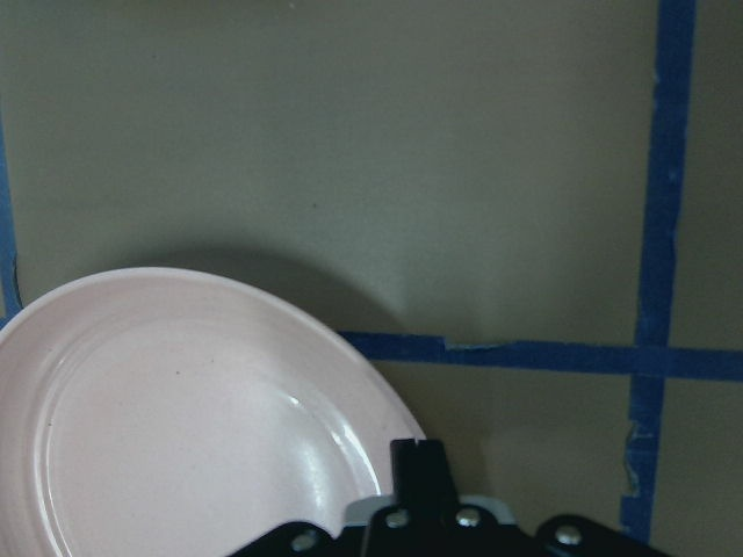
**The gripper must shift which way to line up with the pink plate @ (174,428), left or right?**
left

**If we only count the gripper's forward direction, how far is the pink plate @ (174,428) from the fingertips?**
4.5 cm

